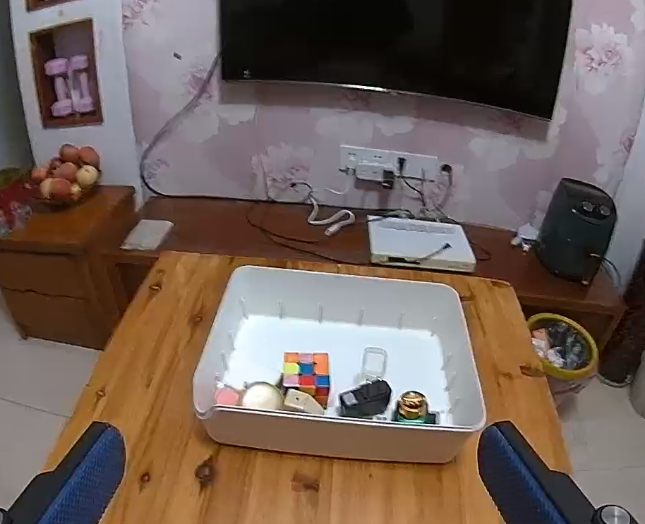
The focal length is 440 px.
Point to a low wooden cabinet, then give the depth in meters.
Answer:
[331, 248], 1.306 meters

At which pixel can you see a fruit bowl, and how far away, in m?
[63, 178], 1.198 m

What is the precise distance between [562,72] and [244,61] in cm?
97.7

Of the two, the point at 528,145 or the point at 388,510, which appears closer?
the point at 388,510

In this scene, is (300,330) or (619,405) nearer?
(300,330)

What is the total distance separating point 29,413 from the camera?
1.095 m

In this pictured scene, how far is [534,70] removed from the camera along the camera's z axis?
3.686 feet

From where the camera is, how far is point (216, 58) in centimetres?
124.7

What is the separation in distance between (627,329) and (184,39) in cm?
177.3

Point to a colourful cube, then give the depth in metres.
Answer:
(306,375), 0.471 metres

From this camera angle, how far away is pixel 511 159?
4.451 ft

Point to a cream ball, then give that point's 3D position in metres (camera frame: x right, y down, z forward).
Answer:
(262, 396), at (-0.064, 0.146, 0.452)

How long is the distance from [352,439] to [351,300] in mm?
226

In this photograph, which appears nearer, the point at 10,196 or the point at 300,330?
the point at 300,330

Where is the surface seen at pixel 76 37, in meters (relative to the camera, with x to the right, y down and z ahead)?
(-0.816, -0.796, 1.164)

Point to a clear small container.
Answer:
(373, 359)

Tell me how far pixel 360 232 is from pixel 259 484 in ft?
3.459

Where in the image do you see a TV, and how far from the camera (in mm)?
[394,22], 1103 mm

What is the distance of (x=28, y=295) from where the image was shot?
3.990ft

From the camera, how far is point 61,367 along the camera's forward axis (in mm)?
1267

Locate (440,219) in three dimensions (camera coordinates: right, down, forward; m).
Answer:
(0.419, -0.154, 1.498)

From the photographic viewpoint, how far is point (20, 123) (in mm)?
2266

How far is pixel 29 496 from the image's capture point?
0.212ft
